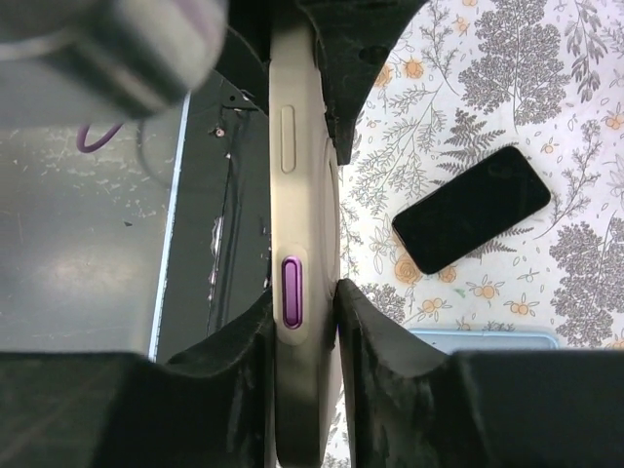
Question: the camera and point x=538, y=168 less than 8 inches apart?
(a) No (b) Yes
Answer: a

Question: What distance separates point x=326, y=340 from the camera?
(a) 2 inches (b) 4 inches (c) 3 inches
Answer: b

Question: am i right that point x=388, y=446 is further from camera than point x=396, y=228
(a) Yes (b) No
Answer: b

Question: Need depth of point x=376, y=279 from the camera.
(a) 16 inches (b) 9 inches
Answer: a

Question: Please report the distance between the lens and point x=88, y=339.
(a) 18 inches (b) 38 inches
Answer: a

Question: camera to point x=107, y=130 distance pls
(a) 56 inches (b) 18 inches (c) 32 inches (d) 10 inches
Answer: b

